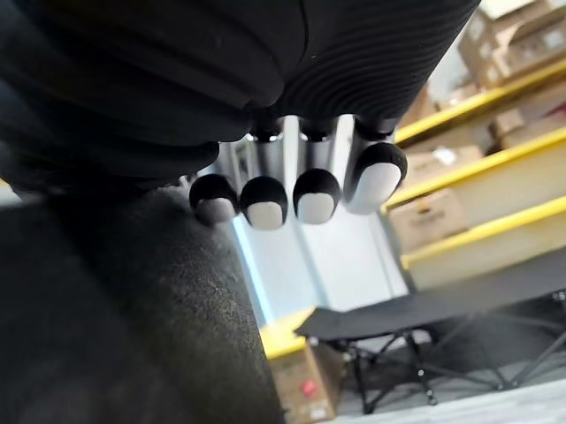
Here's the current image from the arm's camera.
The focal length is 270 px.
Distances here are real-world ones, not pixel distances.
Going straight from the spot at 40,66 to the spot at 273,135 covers 6 centimeters.
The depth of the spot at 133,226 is 7 centimeters.
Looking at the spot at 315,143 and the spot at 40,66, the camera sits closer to the spot at 40,66.
